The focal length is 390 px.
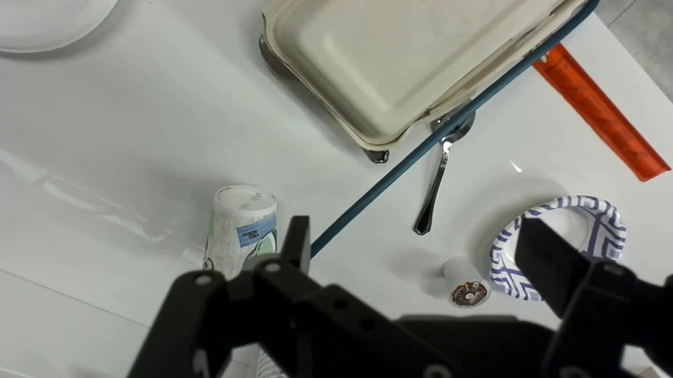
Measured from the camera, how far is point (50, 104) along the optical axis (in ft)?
1.17

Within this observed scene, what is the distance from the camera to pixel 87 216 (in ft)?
1.38

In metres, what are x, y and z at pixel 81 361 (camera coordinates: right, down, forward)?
(-0.294, 0.196, 0.441)

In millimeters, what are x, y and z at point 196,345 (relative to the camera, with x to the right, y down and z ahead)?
(-31, 34, 84)

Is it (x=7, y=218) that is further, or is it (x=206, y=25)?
(x=7, y=218)

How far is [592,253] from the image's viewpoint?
0.43 metres

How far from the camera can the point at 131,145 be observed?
38.0 centimetres

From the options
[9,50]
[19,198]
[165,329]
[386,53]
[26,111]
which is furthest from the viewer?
[19,198]

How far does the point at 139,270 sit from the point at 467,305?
1.272ft

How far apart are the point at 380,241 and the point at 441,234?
72 millimetres

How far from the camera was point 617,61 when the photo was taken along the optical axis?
1.162 feet

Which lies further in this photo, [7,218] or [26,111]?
[7,218]

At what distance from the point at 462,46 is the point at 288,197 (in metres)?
0.23

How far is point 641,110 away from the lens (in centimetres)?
37.8

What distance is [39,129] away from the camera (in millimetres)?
369

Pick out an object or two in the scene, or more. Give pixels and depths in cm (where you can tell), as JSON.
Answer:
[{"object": "teal cord", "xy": [387, 182]}, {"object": "counter", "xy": [148, 115], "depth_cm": 36.5}]

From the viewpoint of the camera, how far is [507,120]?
1.246 ft

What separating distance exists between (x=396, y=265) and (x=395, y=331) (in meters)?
0.40
